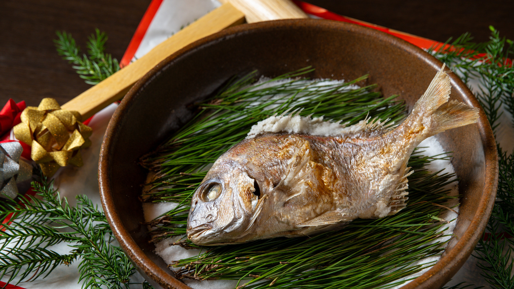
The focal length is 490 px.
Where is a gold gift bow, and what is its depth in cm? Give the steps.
Position in the image: (53, 136)
Edge pixels: (24, 109), (82, 162)
Apparent size = sqrt((82 - 24)**2 + (162 - 109)**2) = 79 px
Real size ~ 5.8 cm
Distance from the camera = focal length * real size / apparent size = 490 * 5.8 / 79 = 36.0 cm
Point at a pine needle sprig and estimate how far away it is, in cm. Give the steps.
Position in the image: (89, 61)
Edge pixels: (55, 33), (113, 72)
Apparent size = sqrt((113 - 55)**2 + (72 - 33)**2) = 70 px
Real size ~ 6.2 cm
Distance from the camera = focal length * real size / apparent size = 490 * 6.2 / 70 = 43.4 cm
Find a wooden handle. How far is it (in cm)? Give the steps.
Position in the image: (150, 61)
Edge pixels: (70, 110), (233, 8)
Apparent size = sqrt((233 - 70)**2 + (110 - 8)**2) = 192 px
Real size ~ 15.9 cm
Distance from the camera = focal length * real size / apparent size = 490 * 15.9 / 192 = 40.6 cm
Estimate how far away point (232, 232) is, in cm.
29.8
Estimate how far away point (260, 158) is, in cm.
31.2
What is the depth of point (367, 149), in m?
0.324
